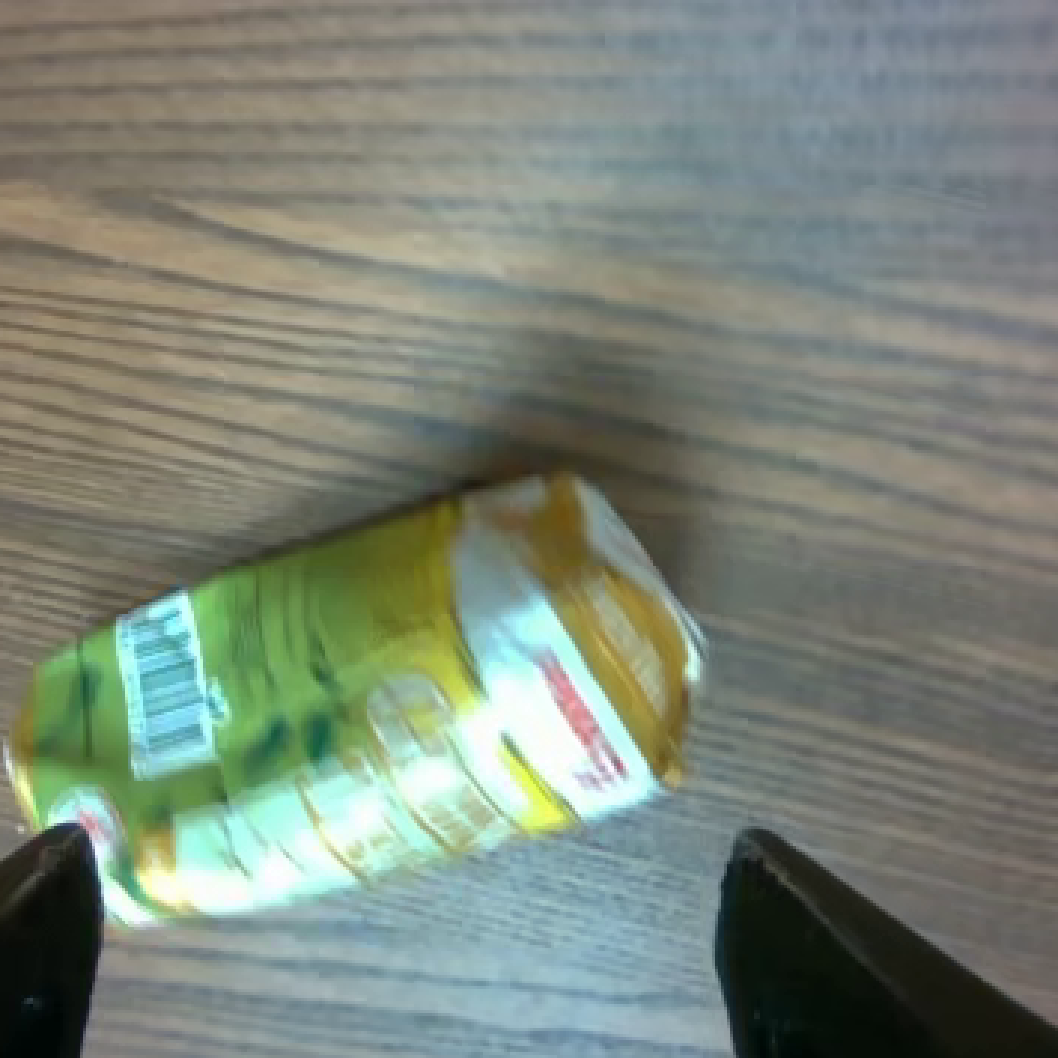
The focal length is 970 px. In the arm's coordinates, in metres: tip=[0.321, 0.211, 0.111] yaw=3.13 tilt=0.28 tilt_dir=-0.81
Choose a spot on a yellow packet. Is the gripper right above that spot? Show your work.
Yellow packet: at (397, 698)
Going straight down, the gripper lands at: (485, 648)
Error right in the image ≈ -0.015 m
Error up in the image ≈ -0.010 m
Image right, in the arm's axes = (cos(yaw), sin(yaw)) = (cos(3.13), sin(3.13)) = (-1.000, 0.012)
Image up, in the arm's axes = (-sin(yaw), cos(yaw)) = (-0.012, -1.000)
Move = error right * image right + error up * image up = -0.015 * (-1.000, 0.012) + (-0.010) * (-0.012, -1.000) = (0.015, 0.010) m
New position = tip + move = (0.321, 0.211) + (0.015, 0.010) = (0.336, 0.221) m
Length of the move = sqrt(0.015^2 + 0.010^2) = 0.018 m
Lined up (within 0.02 m)? 0.018 < 0.02, so yes
